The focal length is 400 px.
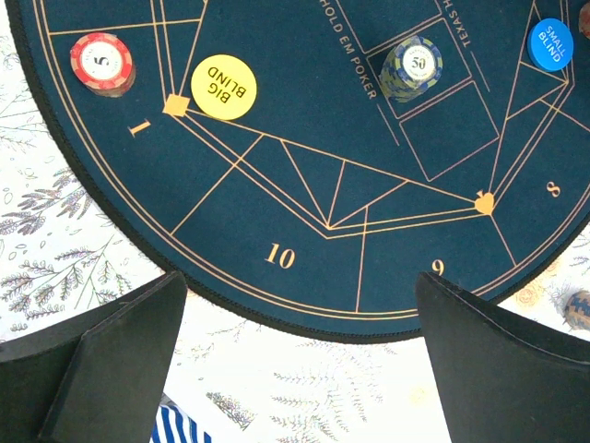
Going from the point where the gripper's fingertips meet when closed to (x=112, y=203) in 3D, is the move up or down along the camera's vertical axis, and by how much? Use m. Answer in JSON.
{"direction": "up", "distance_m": 0.034}

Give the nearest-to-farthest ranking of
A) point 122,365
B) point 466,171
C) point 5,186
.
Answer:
point 122,365
point 5,186
point 466,171

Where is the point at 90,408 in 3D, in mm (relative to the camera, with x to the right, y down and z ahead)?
(-43, 39, 84)

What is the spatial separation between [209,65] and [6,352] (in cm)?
28.3

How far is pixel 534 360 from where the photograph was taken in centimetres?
7.1

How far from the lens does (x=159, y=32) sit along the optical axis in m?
0.31

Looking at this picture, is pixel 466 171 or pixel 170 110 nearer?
pixel 170 110

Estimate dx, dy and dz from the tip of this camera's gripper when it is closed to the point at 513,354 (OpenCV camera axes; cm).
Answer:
(4.2, 0.7, -7.0)

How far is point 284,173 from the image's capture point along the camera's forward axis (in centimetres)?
33.0

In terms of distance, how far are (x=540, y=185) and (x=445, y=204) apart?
108mm

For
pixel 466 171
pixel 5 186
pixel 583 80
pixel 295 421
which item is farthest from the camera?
pixel 583 80

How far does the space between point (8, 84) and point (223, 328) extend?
24.1 cm

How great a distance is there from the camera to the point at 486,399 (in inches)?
3.58

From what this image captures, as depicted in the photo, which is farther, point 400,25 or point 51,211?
point 400,25

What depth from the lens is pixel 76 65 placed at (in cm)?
28.3

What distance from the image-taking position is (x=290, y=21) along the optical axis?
1.082ft

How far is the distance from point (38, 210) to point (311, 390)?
0.853 feet

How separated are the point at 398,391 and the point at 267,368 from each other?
125mm

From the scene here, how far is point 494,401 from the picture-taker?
0.09m

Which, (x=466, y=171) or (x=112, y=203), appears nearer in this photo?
(x=112, y=203)

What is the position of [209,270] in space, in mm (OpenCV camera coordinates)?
(-68, 39, 319)

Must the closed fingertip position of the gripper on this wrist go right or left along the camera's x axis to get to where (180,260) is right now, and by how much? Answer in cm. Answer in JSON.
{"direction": "left", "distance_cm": 9.3}

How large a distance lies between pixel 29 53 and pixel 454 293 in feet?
1.09

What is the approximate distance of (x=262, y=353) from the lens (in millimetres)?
332

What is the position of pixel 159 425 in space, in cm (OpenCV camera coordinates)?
(-9.3, 14.1, 27.4)

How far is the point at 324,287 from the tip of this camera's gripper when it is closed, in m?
0.19

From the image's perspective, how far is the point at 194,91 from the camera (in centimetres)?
31.3
